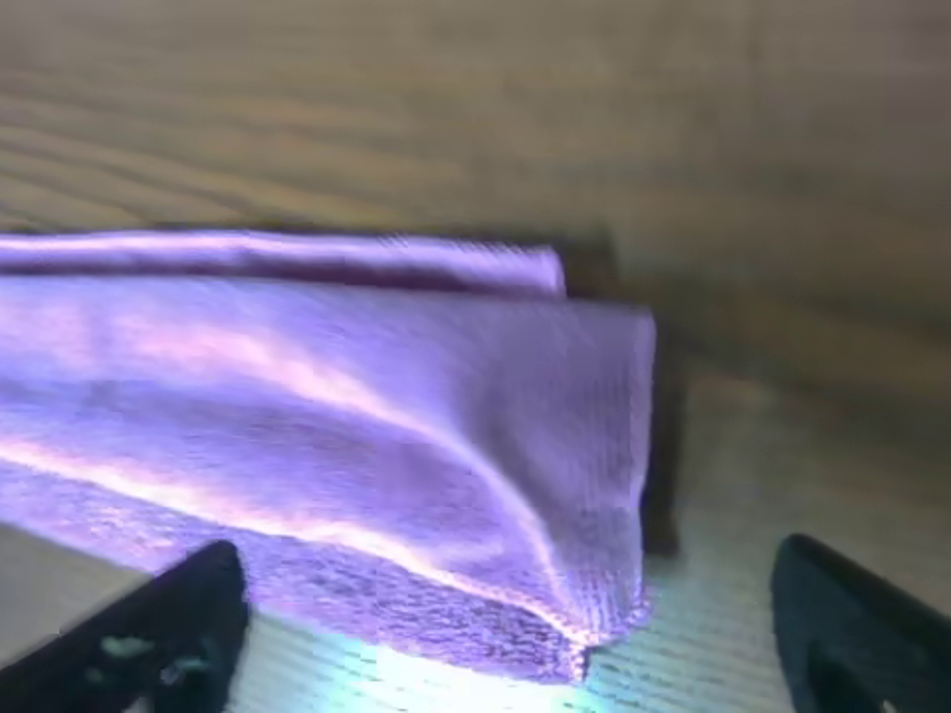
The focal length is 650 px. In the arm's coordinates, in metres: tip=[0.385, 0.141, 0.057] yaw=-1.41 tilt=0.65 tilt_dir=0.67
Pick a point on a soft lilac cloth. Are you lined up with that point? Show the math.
Soft lilac cloth: at (157, 393)
Going straight down, the gripper lands at: (576, 539)
Gap right in the picture ≈ -0.136 m
Gap up in the picture ≈ 0.034 m
Picture right, in the arm's axes = (cos(yaw), sin(yaw)) = (cos(-1.41), sin(-1.41)) = (0.160, -0.987)
Picture up, in the arm's axes = (-sin(yaw), cos(yaw)) = (0.987, 0.160)
Move = gap right × picture right + gap up × picture up = -0.136 × (0.160, -0.987) + 0.034 × (0.987, 0.160) = (0.012, 0.140) m
Target = tip + move = (0.385, 0.141) + (0.012, 0.140) = (0.397, 0.281) m
Distance to move = √(0.012² + 0.140²) = 0.141 m
Lined up (within 0.02 m)? 0.141 ≥ 0.02, so no
